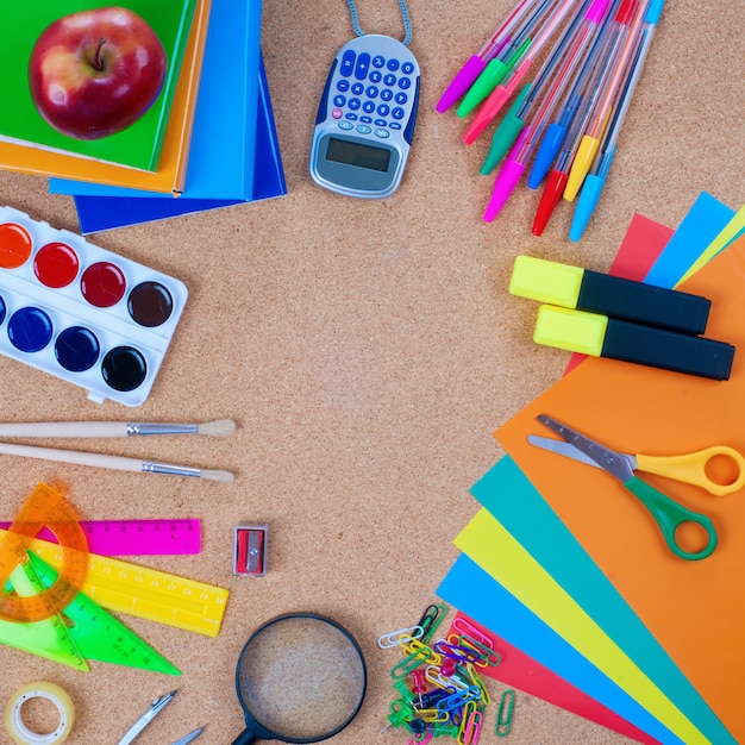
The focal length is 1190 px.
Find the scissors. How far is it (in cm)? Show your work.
Pixel: (638, 488)
Edge pixels: (540, 414), (712, 552)
Apparent size = √((712 - 540)² + (552 - 414)²) = 221 px
True size ≈ 12.2 cm
Depth = focal length × true size / apparent size = 1190 × 12.2 / 221 = 65.7 cm
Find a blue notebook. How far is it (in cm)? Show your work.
Pixel: (185, 205)
Edge pixels: (82, 231), (277, 145)
Apparent size = √((277 - 82)² + (231 - 145)²) = 213 px
True size ≈ 11.8 cm
Depth = focal length × true size / apparent size = 1190 × 11.8 / 213 = 65.9 cm
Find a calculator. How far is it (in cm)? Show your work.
Pixel: (365, 118)
Edge pixels: (349, 195), (383, 36)
Apparent size = √((383 - 349)² + (195 - 36)²) = 163 px
True size ≈ 9.0 cm
Depth = focal length × true size / apparent size = 1190 × 9.0 / 163 = 65.7 cm
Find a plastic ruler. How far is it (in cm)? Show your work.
Pixel: (145, 590)
Edge pixels: (0, 538), (221, 617)
Apparent size = √((221 - 0)² + (617 - 538)²) = 235 px
True size ≈ 13.4 cm
Depth = focal length × true size / apparent size = 1190 × 13.4 / 235 = 67.9 cm
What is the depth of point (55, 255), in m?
0.662
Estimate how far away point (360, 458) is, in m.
0.679
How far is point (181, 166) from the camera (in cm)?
63.6
